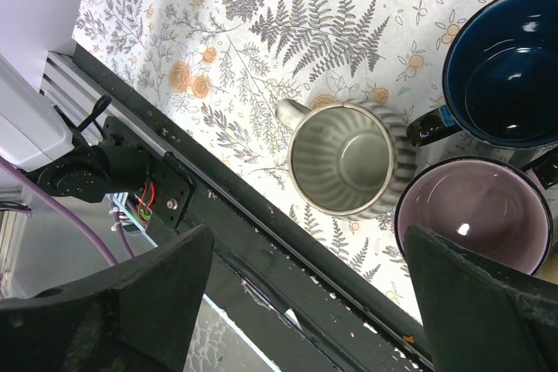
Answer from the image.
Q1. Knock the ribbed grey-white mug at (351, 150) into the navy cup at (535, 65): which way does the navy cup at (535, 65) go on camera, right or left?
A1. right

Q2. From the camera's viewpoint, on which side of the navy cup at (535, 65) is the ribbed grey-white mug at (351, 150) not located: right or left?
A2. right

